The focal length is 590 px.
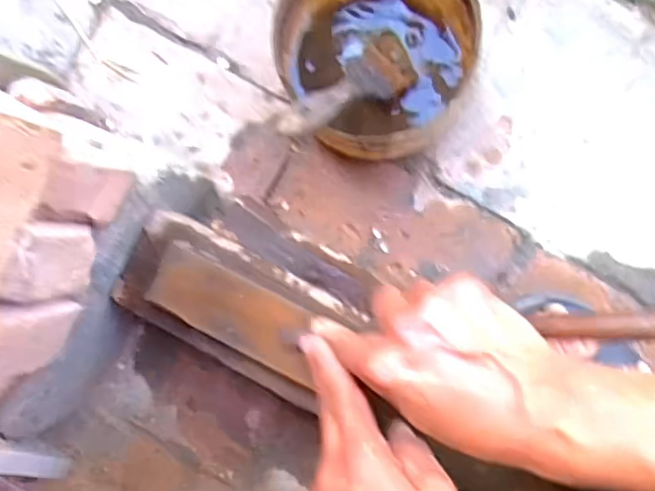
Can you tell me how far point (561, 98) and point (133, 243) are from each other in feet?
1.281

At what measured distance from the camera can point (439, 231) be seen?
54.9cm

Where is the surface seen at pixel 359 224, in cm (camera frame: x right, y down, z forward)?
(3.0, -2.0, 55.4)

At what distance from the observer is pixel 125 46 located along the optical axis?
579 mm

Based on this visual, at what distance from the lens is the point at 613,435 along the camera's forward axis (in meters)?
0.284

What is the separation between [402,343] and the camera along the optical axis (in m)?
0.323

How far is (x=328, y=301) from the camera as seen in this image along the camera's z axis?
0.482 meters

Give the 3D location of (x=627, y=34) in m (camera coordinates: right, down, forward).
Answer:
(0.271, -0.190, 0.528)

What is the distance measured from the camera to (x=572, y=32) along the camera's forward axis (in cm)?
53.3

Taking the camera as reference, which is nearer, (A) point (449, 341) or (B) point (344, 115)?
(A) point (449, 341)

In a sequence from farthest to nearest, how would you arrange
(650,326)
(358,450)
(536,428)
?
(650,326) > (358,450) > (536,428)

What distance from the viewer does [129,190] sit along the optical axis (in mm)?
457

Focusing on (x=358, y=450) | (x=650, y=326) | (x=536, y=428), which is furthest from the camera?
(x=650, y=326)

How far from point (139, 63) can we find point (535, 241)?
0.412 m

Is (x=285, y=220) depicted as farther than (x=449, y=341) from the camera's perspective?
Yes

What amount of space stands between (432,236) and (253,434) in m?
0.255

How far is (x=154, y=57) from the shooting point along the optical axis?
1.888ft

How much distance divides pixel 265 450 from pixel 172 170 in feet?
0.922

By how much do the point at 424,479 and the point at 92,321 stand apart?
29.0cm

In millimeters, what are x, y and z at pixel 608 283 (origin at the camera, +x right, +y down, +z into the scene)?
(257, 35, 536)

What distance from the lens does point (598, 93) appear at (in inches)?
20.73

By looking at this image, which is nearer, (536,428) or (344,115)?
(536,428)

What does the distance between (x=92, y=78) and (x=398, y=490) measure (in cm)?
47.6
